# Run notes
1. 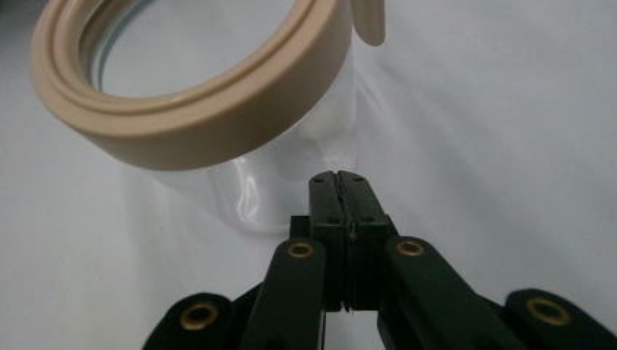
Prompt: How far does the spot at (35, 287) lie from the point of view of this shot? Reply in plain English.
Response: The distance from the camera to the spot at (35, 287) is 15.3 centimeters.

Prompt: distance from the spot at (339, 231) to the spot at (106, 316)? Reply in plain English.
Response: A string stretched from the spot at (339, 231) to the spot at (106, 316) would measure 12.8 centimeters.

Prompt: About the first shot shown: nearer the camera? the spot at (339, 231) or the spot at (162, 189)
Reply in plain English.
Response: Depth-wise, of the spot at (339, 231) and the spot at (162, 189), the nearer is the spot at (339, 231).

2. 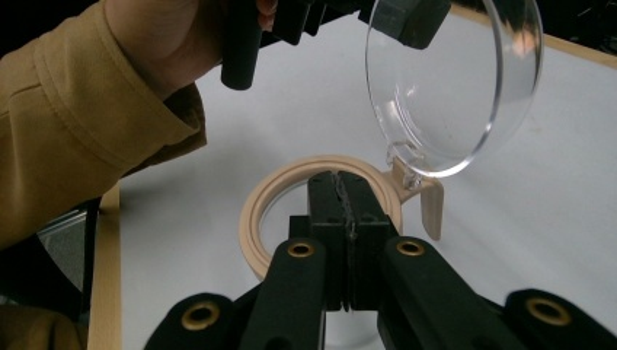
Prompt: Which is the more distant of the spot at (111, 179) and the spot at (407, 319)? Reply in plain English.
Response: From the camera's viewpoint, the farther of the spot at (111, 179) and the spot at (407, 319) is the spot at (111, 179).

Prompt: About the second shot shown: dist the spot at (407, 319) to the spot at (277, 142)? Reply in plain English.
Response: The segment joining the spot at (407, 319) and the spot at (277, 142) has a length of 28.9 centimeters.

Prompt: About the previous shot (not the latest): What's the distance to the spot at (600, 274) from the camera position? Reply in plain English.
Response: The camera depth at the spot at (600, 274) is 11.6 centimeters.

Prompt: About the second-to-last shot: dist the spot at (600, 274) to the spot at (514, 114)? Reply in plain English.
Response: In the real scene, the spot at (600, 274) and the spot at (514, 114) are separated by 7.3 centimeters, point to point.

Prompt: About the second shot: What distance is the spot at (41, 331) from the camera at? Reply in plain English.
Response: The camera depth at the spot at (41, 331) is 26.7 centimeters.

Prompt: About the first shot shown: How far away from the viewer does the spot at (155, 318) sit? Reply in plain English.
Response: As far as I can tell, the spot at (155, 318) is 13.8 centimeters from the camera.

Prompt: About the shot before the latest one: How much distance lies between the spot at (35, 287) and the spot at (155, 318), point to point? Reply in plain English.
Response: The distance separating the spot at (35, 287) and the spot at (155, 318) is roughly 6.7 centimeters.

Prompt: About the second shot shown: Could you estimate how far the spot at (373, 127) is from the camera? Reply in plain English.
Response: The photo places the spot at (373, 127) at a depth of 32.8 centimeters.

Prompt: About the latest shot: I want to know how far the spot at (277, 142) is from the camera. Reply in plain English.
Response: The estimated depth of the spot at (277, 142) from the camera is 34.0 centimeters.

